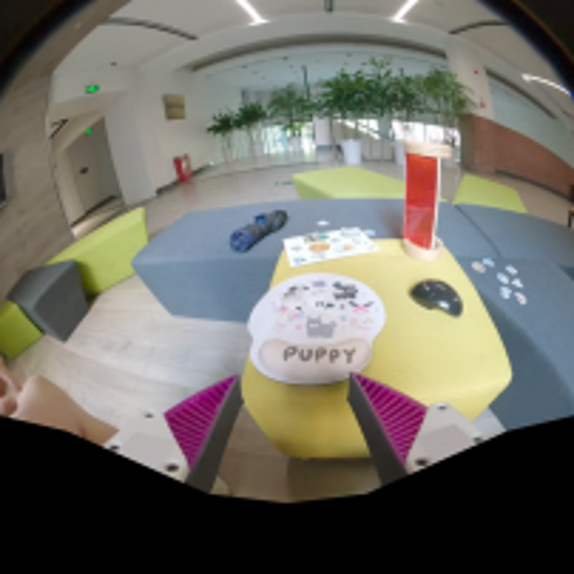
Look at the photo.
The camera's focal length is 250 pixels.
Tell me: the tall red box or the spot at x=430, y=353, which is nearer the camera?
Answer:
Going with the spot at x=430, y=353.
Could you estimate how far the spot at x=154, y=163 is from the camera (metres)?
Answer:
It's 3.97 metres away.
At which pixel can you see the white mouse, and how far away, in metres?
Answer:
I can't answer that: there isn't a white mouse in the photo.
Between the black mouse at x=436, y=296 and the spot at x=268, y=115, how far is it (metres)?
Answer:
It's about 6.41 metres.
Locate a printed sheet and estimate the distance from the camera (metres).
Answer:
x=328, y=245, 0.59 metres
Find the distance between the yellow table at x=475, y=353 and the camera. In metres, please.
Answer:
Roughly 0.28 metres from the viewpoint.
